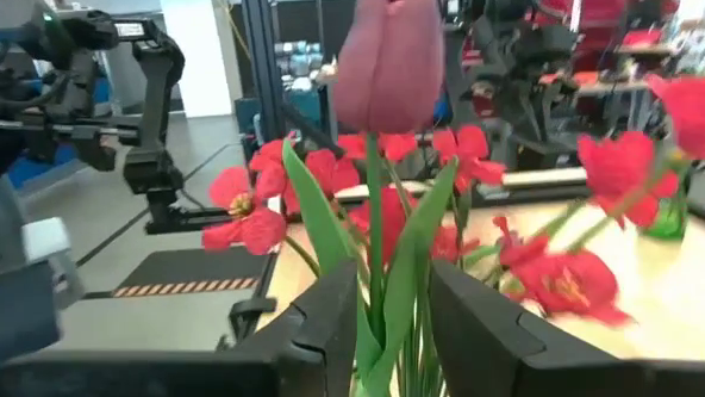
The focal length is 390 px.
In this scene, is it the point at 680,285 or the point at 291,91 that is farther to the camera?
the point at 291,91

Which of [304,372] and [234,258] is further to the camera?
[234,258]

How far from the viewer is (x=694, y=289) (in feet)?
1.580

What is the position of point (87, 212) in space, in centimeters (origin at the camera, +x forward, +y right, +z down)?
(320.0, -219.9, 11.9)

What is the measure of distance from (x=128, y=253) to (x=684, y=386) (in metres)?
2.907

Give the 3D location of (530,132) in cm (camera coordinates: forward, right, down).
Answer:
(49.7, 23.2, -8.5)

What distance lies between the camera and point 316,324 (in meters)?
0.065

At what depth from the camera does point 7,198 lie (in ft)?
3.902

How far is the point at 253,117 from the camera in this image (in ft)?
8.570

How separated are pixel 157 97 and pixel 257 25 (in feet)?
0.801

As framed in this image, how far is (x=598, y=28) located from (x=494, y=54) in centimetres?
388.7

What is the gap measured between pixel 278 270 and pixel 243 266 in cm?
173.6

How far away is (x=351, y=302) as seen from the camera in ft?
0.267

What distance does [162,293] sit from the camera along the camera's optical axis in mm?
2041

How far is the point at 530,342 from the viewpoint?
0.061 m

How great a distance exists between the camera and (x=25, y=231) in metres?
1.140

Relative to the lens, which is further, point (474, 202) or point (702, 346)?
point (474, 202)
